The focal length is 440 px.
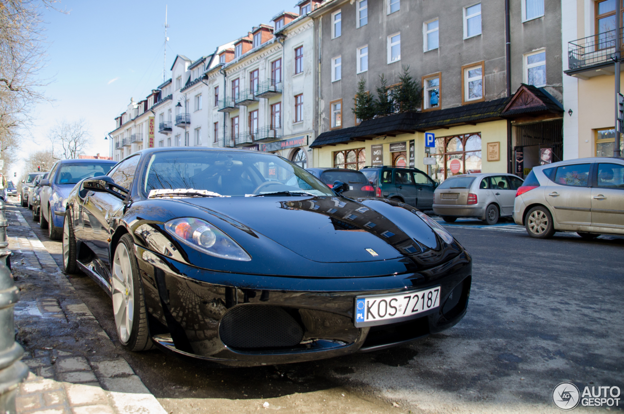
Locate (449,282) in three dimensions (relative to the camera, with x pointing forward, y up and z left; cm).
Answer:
(236, -41, -74)

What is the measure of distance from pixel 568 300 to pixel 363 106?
65.9ft

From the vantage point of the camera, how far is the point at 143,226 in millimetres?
2477

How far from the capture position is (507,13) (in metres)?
17.3

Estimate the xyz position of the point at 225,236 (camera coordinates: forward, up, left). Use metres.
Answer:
(2.21, -0.15, 0.44)

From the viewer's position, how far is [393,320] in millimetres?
2047

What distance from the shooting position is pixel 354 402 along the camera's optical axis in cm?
202

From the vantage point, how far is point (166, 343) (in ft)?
6.88

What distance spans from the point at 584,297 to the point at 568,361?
1.67 meters

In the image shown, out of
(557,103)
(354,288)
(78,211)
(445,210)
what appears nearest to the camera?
(354,288)

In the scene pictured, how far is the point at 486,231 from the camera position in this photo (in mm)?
9938

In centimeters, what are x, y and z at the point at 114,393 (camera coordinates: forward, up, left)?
(203, -86, 91)

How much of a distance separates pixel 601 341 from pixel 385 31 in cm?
2260

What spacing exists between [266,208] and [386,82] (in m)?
21.3

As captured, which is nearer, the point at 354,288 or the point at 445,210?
the point at 354,288

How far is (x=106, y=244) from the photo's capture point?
10.5 feet

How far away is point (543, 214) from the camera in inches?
333

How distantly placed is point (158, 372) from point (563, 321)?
2766mm

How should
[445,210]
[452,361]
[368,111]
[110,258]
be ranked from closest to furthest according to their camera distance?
1. [452,361]
2. [110,258]
3. [445,210]
4. [368,111]

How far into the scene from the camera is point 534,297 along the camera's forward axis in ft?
12.6

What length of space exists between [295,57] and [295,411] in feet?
98.3

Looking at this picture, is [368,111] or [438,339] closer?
[438,339]

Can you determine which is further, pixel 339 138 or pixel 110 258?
pixel 339 138
